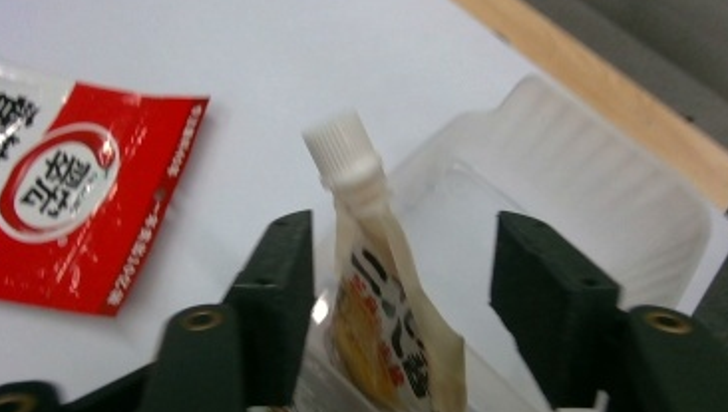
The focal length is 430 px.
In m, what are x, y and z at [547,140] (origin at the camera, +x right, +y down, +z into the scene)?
(0.114, -0.041, 0.267)

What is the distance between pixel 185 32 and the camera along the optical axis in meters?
0.347

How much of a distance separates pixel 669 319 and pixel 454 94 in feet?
1.006

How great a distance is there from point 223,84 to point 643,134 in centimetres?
36.5

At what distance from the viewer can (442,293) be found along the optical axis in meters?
0.275

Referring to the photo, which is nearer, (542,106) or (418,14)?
(542,106)

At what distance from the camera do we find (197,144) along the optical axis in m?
0.300

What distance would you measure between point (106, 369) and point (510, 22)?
17.40 inches

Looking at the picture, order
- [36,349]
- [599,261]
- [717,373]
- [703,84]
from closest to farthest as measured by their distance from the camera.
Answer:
[717,373]
[36,349]
[599,261]
[703,84]

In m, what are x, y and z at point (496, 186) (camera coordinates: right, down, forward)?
(0.097, -0.014, 0.316)

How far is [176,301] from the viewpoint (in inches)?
9.83

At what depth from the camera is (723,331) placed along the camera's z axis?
3.217 feet

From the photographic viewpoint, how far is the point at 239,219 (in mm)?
278

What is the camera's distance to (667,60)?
1.344 metres

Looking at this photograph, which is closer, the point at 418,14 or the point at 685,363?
the point at 685,363

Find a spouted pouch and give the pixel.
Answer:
(384,307)

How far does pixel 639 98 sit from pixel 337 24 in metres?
0.293

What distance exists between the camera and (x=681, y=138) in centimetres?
39.4
